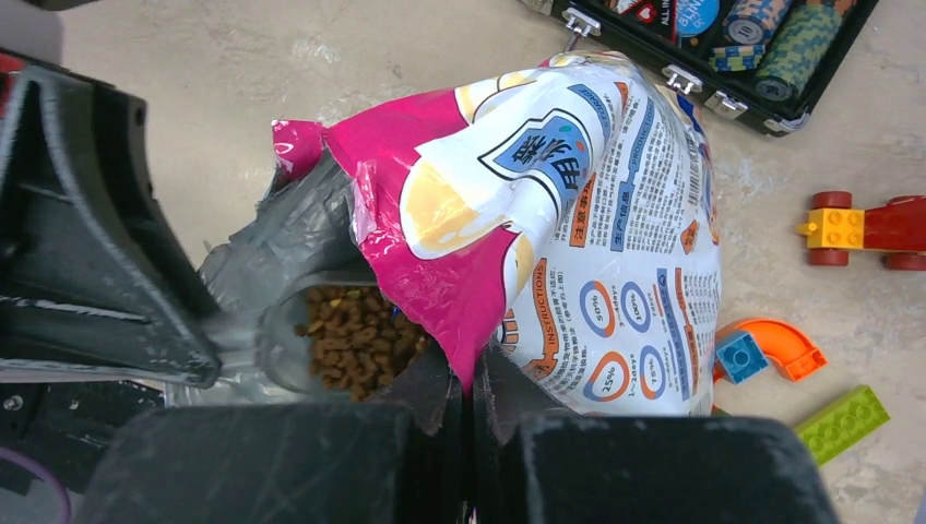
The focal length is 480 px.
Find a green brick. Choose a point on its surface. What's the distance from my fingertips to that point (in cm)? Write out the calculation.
Where the fingertips would meet: pixel (465, 352), depth ~ 14.8 cm
Green brick: pixel (831, 431), depth ~ 38.7 cm
Ahead = object depth - fingertip depth = 38.7 - 14.8 = 23.9 cm
Right of the fingertips ~ 29.9 cm
Down from the fingertips ~ 10.9 cm
Straight-line distance = sqrt(ahead**2 + right**2 + down**2) = sqrt(23.9**2 + 29.9**2 + 10.9**2) = 39.8 cm
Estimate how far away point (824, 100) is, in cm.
41.0
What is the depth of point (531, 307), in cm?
14.3
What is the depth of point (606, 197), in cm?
16.7
